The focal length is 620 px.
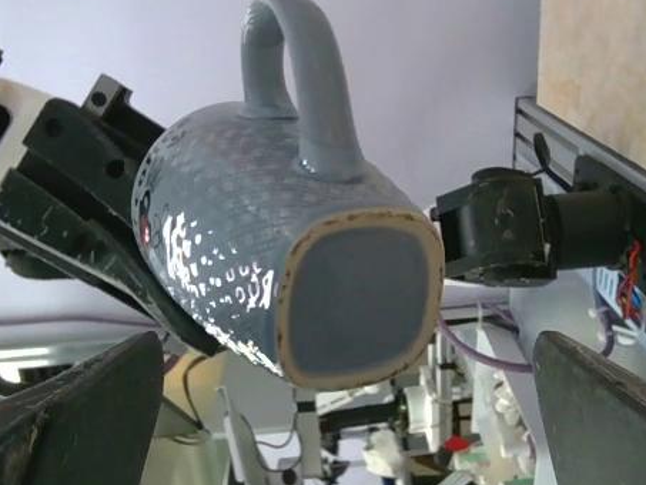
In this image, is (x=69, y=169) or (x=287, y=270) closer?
(x=287, y=270)

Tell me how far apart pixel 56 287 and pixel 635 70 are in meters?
0.726

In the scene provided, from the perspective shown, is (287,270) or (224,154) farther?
(224,154)

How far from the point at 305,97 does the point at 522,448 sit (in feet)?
2.390

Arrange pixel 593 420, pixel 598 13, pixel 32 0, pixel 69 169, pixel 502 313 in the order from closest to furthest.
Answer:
pixel 593 420 → pixel 69 169 → pixel 598 13 → pixel 32 0 → pixel 502 313

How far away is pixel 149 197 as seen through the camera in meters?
0.177

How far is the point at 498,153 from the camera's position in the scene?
2.555ft

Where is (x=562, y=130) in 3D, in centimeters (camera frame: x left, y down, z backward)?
(-24.1, -11.2, -60.7)

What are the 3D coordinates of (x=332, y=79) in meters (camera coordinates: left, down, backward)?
(-0.002, -0.037, -0.140)

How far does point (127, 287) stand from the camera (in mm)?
221

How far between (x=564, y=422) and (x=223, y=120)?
11.6 cm

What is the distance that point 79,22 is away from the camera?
0.700 meters

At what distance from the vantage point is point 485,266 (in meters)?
0.448

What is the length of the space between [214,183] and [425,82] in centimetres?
63.0

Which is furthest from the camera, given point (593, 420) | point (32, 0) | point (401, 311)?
point (32, 0)

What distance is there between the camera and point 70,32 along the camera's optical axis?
70.4cm

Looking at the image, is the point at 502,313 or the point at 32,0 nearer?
the point at 32,0

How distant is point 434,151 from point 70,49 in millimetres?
439

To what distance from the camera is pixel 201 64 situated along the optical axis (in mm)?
722

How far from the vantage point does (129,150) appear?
0.826 ft

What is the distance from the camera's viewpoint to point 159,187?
17.2 cm

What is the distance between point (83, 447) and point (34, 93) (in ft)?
0.666

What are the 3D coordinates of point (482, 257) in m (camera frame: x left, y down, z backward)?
(-0.118, 0.011, -0.449)
